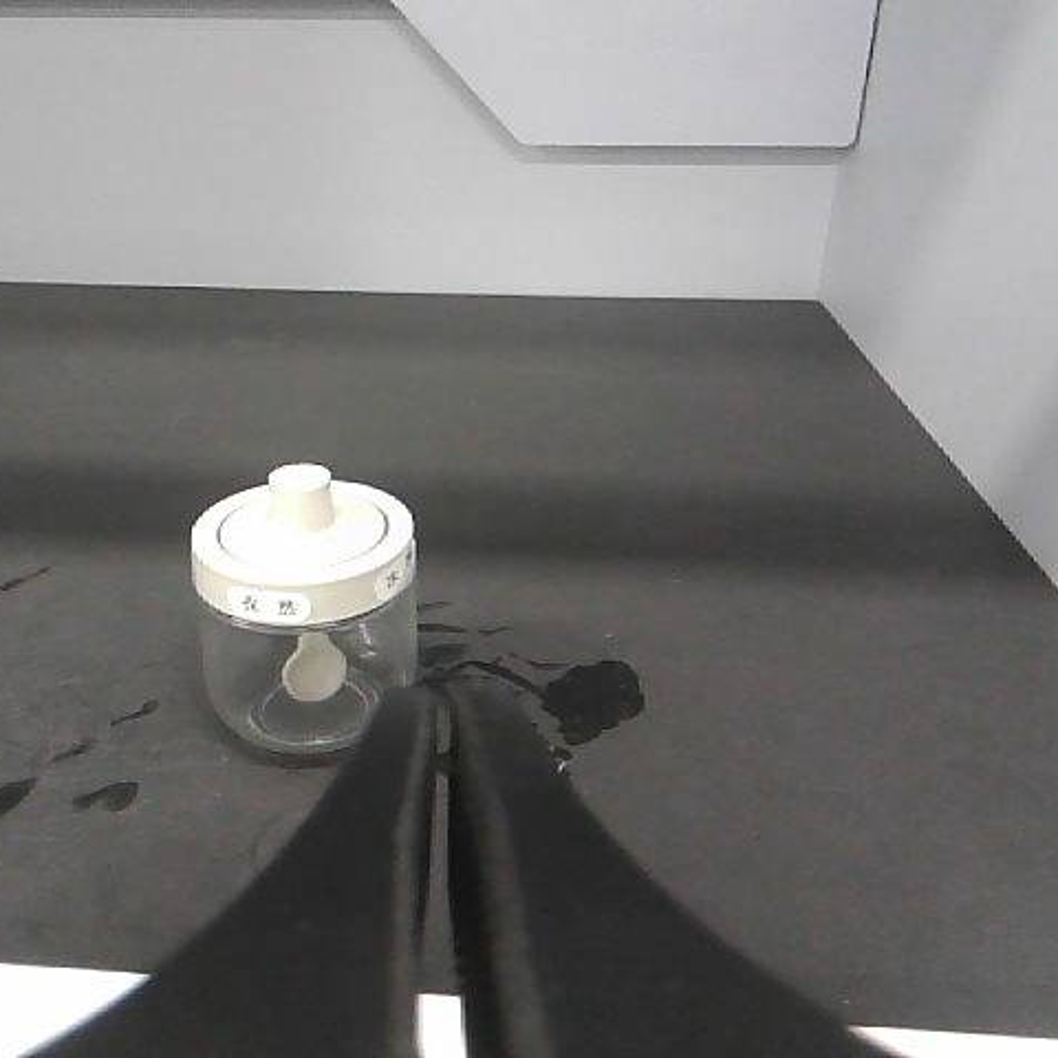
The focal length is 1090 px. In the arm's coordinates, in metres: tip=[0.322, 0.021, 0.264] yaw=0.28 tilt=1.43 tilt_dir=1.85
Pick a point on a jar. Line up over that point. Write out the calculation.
Jar: at (305, 613)
Going straight down, the gripper lands: below the image
Error right in the image ≈ -0.044 m
Error up in the image ≈ 0.203 m
Image right, in the arm's axes = (cos(yaw), sin(yaw)) = (cos(0.28), sin(0.28)) = (0.961, 0.276)
Image up, in the arm's axes = (-sin(yaw), cos(yaw)) = (-0.276, 0.961)
Move = error right × image right + error up × image up = -0.044 × (0.961, 0.276) + 0.203 × (-0.276, 0.961) = (-0.098, 0.183) m
Goal = tip + move = (0.322, 0.021) + (-0.098, 0.183) = (0.224, 0.204) m
Length of the move = √((-0.098)² + 0.183²) = 0.208 m
Already lined up (within 0.02 m)? 0.208 ≥ 0.02, so no
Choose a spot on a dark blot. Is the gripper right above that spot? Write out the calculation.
Dark blot: at (589, 695)
Going straight down, the gripper lands: below the image
Error right in the image ≈ 0.060 m
Error up in the image ≈ 0.250 m
Image right, in the arm's axes = (cos(yaw), sin(yaw)) = (cos(0.28), sin(0.28)) = (0.961, 0.276)
Image up, in the arm's axes = (-sin(yaw), cos(yaw)) = (-0.276, 0.961)
Move = error right × image right + error up × image up = 0.060 × (0.961, 0.276) + 0.250 × (-0.276, 0.961) = (-0.011, 0.257) m
Goal = tip + move = (0.322, 0.021) + (-0.011, 0.257) = (0.311, 0.278) m
Length of the move = √((-0.011)² + 0.257²) = 0.257 m
Lined up (within 0.02 m)? 0.257 ≥ 0.02, so no
